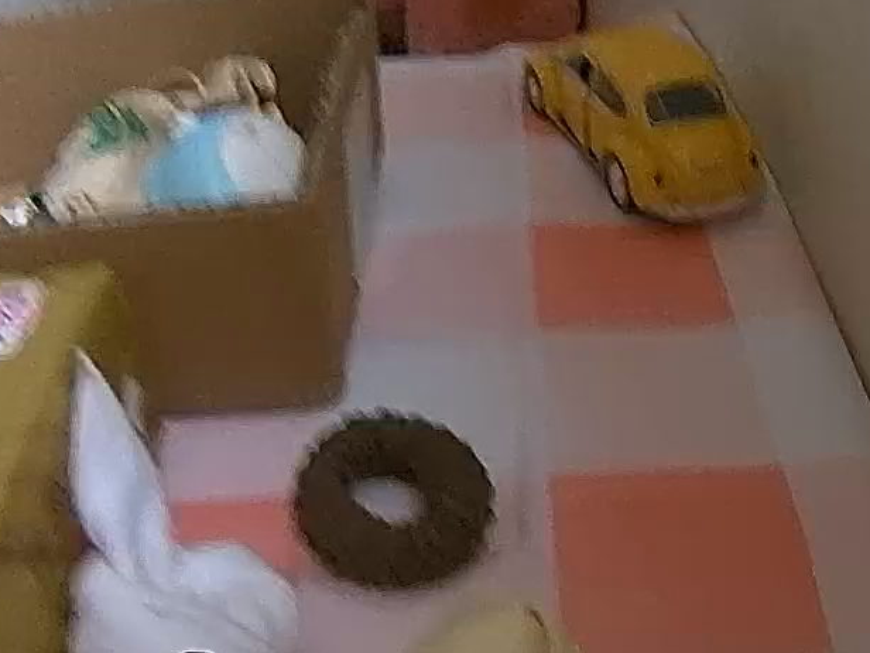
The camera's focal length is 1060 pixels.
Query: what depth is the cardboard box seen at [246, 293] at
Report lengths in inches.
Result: About 9.1 in
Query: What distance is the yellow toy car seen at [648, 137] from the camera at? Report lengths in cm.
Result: About 31.4 cm
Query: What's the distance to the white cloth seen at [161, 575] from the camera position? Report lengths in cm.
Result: About 17.9 cm
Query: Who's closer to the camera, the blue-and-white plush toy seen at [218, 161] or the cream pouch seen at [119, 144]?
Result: The blue-and-white plush toy
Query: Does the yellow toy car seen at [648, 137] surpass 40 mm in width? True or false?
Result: True
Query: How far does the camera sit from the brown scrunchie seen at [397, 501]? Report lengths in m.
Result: About 0.229 m
